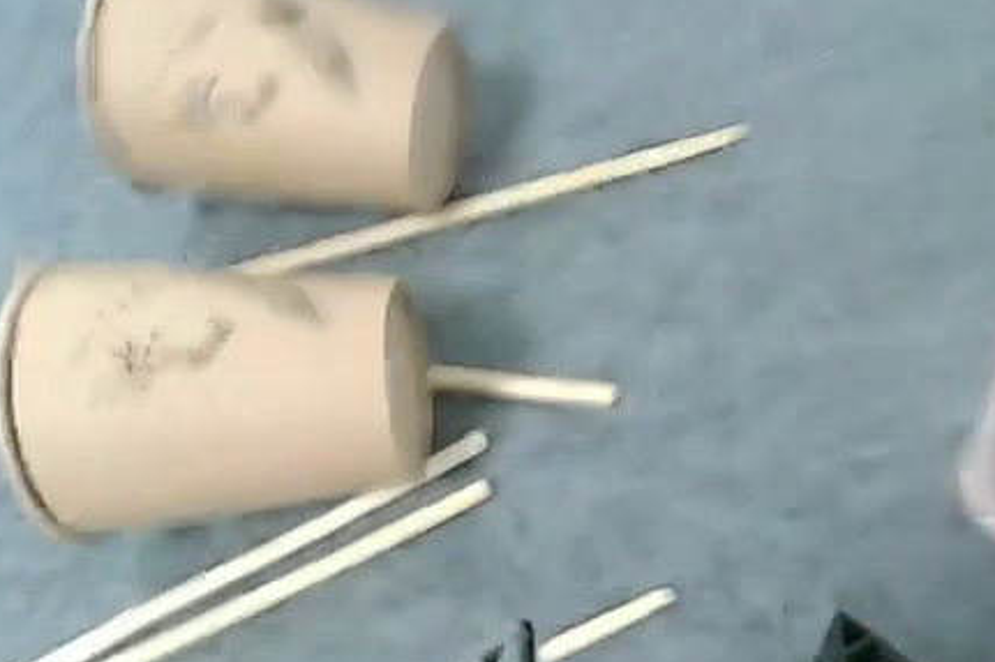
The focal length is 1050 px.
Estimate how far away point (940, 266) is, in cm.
26.8
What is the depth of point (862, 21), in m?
0.28
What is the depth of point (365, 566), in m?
0.26
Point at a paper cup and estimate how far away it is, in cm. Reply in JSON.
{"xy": [165, 395], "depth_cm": 21.7}
